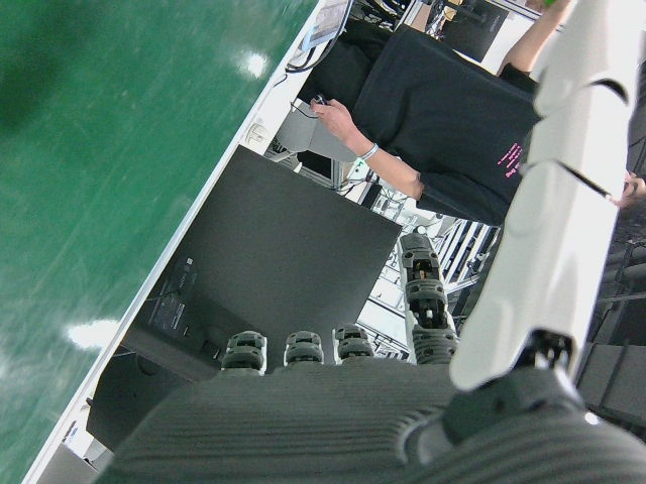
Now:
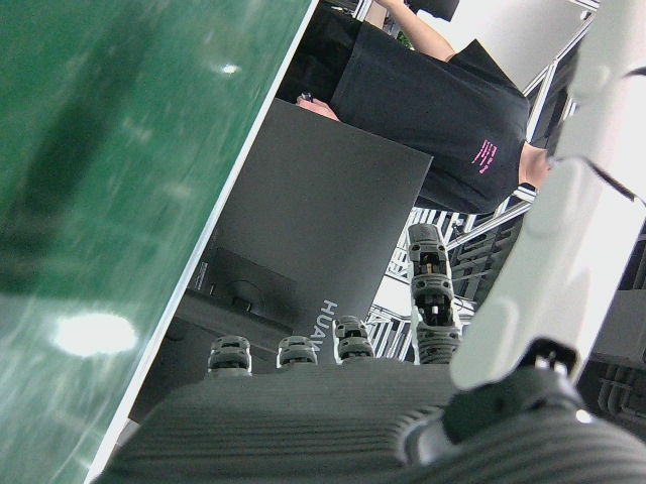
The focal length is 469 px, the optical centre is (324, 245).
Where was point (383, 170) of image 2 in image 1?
[355, 234]
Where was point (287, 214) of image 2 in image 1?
[261, 266]
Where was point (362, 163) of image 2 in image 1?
[337, 225]
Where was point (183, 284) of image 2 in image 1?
[97, 366]
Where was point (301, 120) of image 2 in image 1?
[283, 178]
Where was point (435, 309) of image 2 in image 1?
moved
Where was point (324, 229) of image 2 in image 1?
[295, 284]
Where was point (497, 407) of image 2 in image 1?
on the gripper
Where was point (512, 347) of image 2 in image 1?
on the gripper
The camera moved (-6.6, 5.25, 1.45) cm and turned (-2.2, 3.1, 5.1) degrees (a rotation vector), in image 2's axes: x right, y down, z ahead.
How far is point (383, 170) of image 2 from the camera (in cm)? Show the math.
In image 1: (355, 234)
Lens distortion: small
With the camera's turn undone = (355, 234) rotated by (2.2, -3.1, -5.1) degrees = (328, 214)
Parallax in x = 328 − 383 = -55 px
Pixels from centre = 328 − 324 = 4 px
Depth = (focal length × move right − pixels from centre × move ahead) ÷ parallax = (469 × (-6.6) − 4 × 1.45) ÷ (-55) = (-3095.4 − 5.8) ÷ (-55) = -3101.2 ÷ (-55) = 56.4 cm
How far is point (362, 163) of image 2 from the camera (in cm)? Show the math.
In image 1: (337, 225)
Lens distortion: small
With the camera's turn undone = (337, 225) rotated by (2.2, -3.1, -5.1) degrees = (309, 207)
Parallax in x = 309 − 362 = -53 px
Pixels from centre = 309 − 324 = -15 px
Depth = (focal length × move right − pixels from centre × move ahead) ÷ parallax = (469 × (-6.6) − (-15) × 1.45) ÷ (-53) = (-3095.4 − (-21.75)) ÷ (-53) = -3073.65 ÷ (-53) = 58.0 cm
